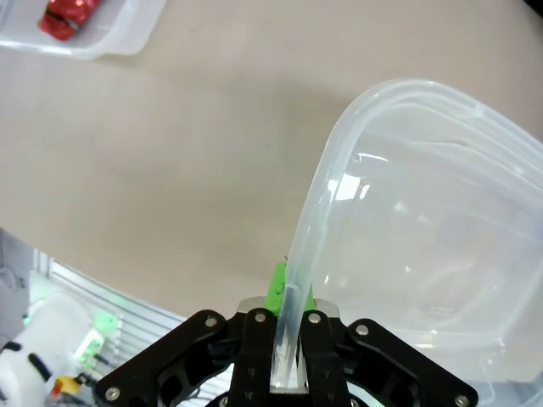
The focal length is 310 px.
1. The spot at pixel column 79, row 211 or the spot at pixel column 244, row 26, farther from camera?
The spot at pixel column 79, row 211.
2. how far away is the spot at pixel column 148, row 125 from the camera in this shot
Approx. 31.5 cm.
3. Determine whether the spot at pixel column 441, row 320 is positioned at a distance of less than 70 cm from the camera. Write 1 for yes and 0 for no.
1
